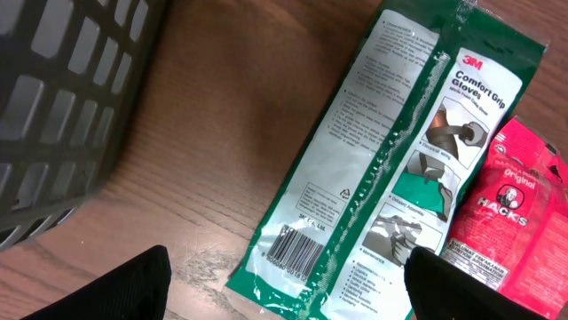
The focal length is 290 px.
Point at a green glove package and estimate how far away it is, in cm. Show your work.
Position in the image: (442, 68)
Endpoints: (314, 129), (454, 206)
Span in the image = sqrt((454 - 314)**2 + (206 - 129)**2) = 160 px
Real span ~ 12.7 cm
Distance = focal length * real span / span in the image = 290 * 12.7 / 160 = 23.0 cm
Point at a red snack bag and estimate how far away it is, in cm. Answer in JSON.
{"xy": [508, 240], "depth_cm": 21.2}
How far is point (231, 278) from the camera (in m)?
0.227
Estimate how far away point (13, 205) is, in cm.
13.2
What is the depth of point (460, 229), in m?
0.223
